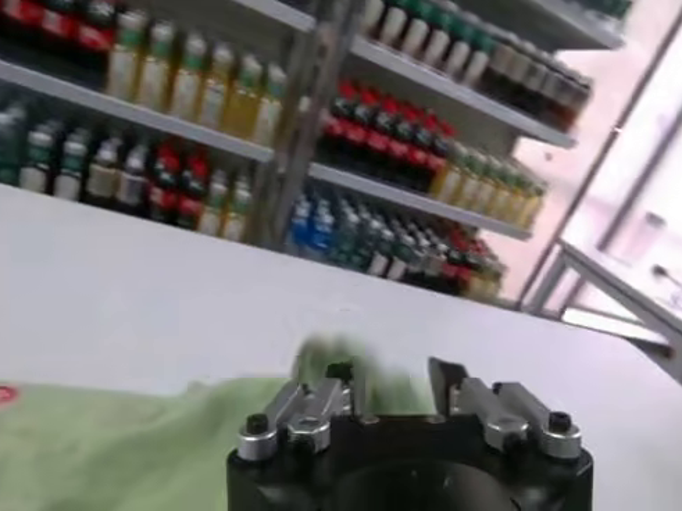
Taking depth into account, point (x=518, y=377) and point (x=52, y=85) are 1.16 metres apart.
Between point (x=518, y=377) and point (x=593, y=311), the one lying at greater depth is point (x=593, y=311).
From the viewpoint of this photo, point (x=407, y=181) is 1.46 metres away.
